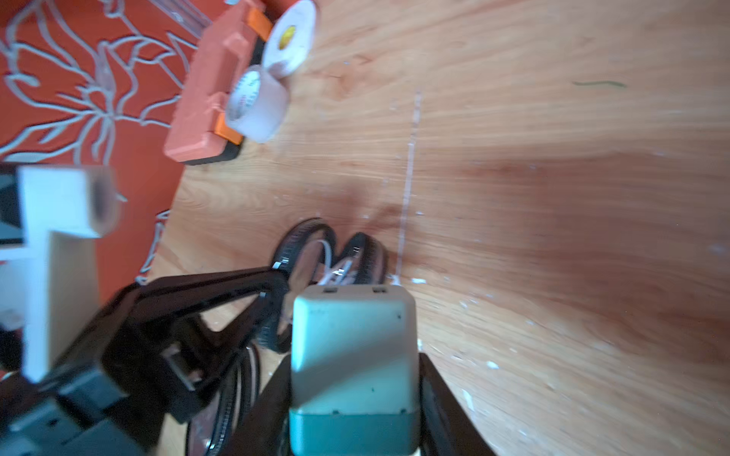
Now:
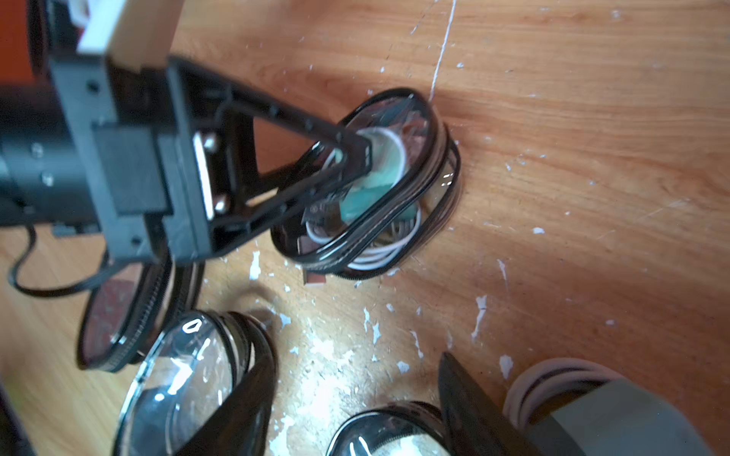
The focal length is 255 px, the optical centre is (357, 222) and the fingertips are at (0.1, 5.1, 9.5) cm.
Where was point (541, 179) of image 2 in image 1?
[490, 317]
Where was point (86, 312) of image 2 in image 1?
[187, 435]
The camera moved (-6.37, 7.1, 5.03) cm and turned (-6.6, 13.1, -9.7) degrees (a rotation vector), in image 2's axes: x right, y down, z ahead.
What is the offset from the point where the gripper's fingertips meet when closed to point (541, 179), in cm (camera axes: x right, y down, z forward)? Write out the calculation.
Match in image 1: (490, 317)
Lens distortion: small
Without the rotation = (490, 317) rotated by (6.6, -13.1, 9.7) degrees = (406, 293)
Parallax in x = 406 - 541 = -135 px
Pixels from centre = 406 - 357 = 49 px
Depth = (focal length * move right - pixels from centre * move ahead) / parallax = (255 * (-6.37) - 49 * 5.03) / (-135) = (-1624.35 - 246.47) / (-135) = -1870.82 / (-135) = 13.9 cm
Right of the camera ≈ 10.1 cm
Down from the camera ≈ -2.2 cm
Offset = (right, down, depth) - fingertips = (10.1, -2.2, 13.9) - (0.1, 5.1, 9.5) = (10.0, -7.3, 4.4) cm
Between the fingers? no
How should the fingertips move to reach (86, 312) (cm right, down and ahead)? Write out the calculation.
Match in image 1: (187, 435)
Lens distortion: small, but non-square pixels can throw off triangulation
Depth by eye ≈ 19.3 cm
Right of the camera ≈ -20.5 cm
Down from the camera ≈ 6.4 cm
Offset = (right, down, depth) - fingertips = (-20.5, 6.4, 19.3) - (0.1, 5.1, 9.5) = (-20.6, 1.3, 9.8) cm
Between the fingers? no
